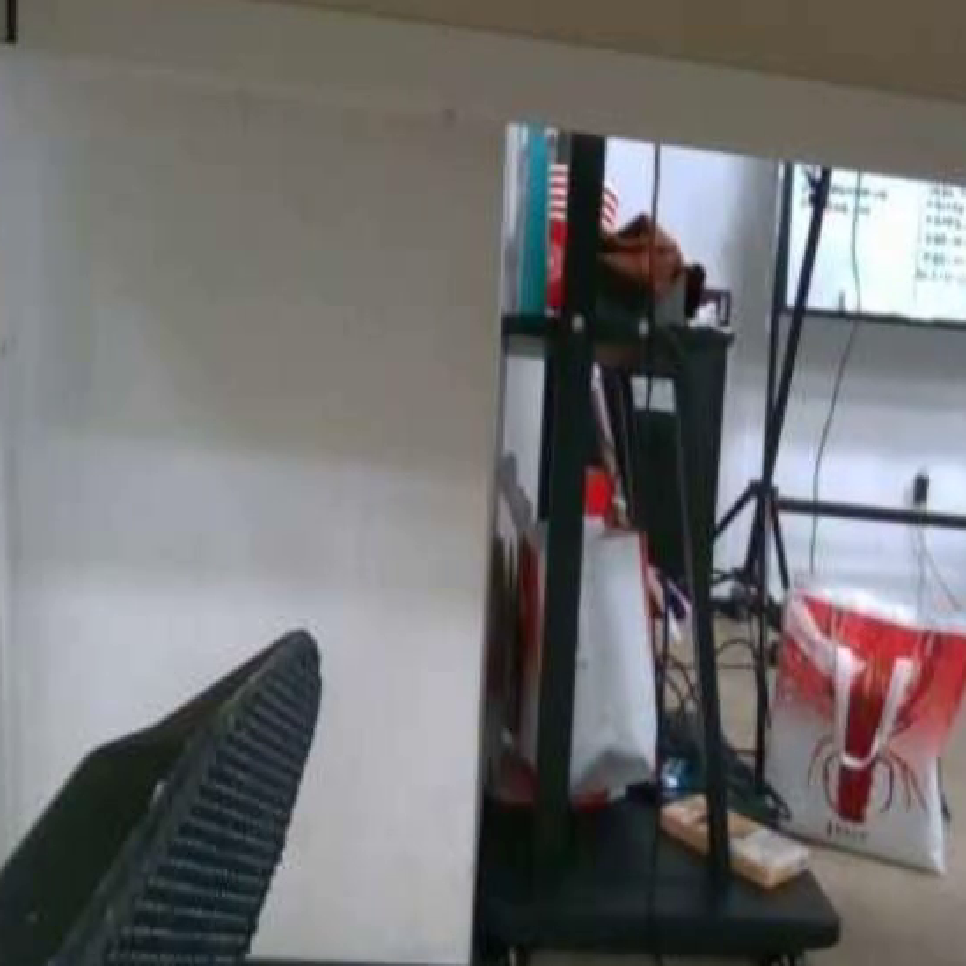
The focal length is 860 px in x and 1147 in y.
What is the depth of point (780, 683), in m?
1.38
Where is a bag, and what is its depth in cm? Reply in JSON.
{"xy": [875, 674], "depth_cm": 130.6}
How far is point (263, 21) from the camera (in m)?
0.64
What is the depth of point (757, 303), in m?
2.73
